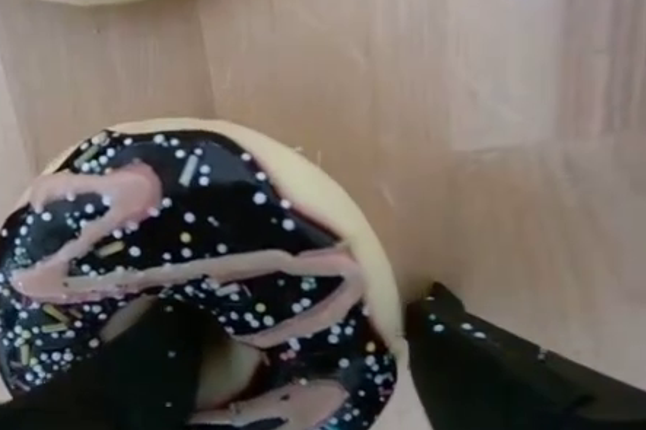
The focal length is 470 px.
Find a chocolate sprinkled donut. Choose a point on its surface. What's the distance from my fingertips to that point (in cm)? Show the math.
Where the fingertips would meet: at (301, 308), depth ≈ 10.9 cm
Chocolate sprinkled donut: at (159, 219), depth ≈ 7.5 cm
Forward = object depth - fingertip depth = 7.5 - 10.9 = -3.4 cm
Right of the fingertips ≈ -2.6 cm
Down from the fingertips ≈ -2.0 cm
Total distance = sqrt(forward^2 + right^2 + down^2) = sqrt((-3.4)^2 + (-2.6)^2 + (-2.0)^2) = 4.7 cm
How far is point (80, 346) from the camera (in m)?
0.085
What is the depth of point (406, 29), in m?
0.084
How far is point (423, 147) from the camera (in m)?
0.090
